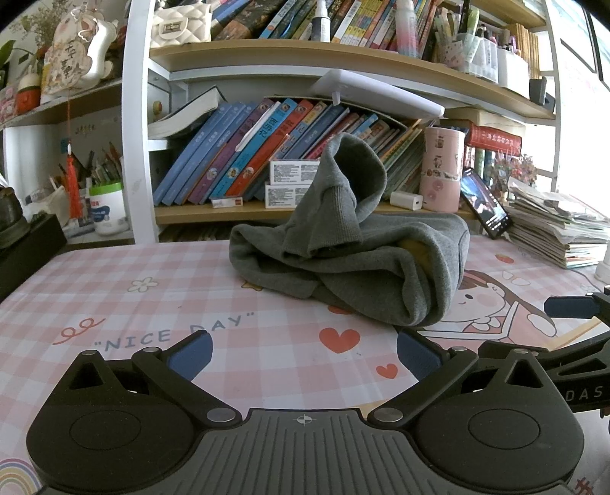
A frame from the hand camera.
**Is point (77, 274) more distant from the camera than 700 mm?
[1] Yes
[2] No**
2

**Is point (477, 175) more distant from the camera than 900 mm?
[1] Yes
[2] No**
2

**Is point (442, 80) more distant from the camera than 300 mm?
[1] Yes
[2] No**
1

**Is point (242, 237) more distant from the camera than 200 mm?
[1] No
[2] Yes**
2

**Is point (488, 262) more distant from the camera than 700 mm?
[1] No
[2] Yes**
1

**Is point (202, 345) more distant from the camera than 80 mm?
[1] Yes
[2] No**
1

